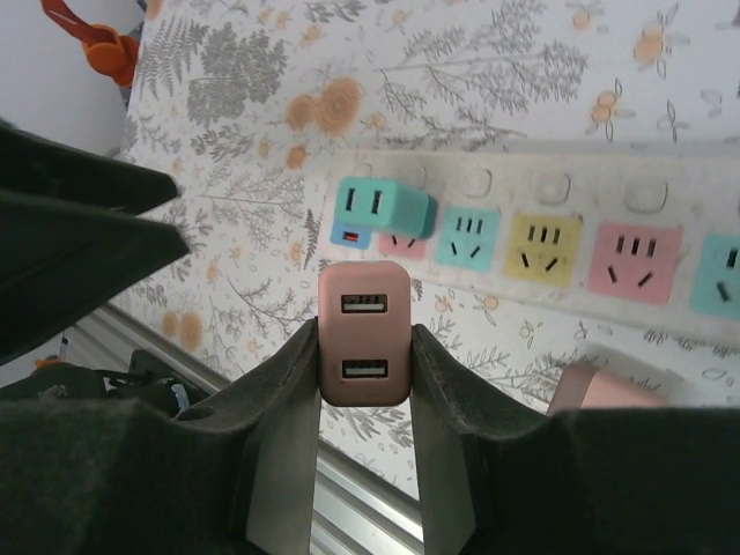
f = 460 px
Q: If this photo were cropped to just its right half, would most of the strip survive the crop?
1. no
2. yes
A: 2
Q: Which way should a virtual pan shift the view, right or left, so that the strip drifts toward the edge?
1. right
2. left
A: 2
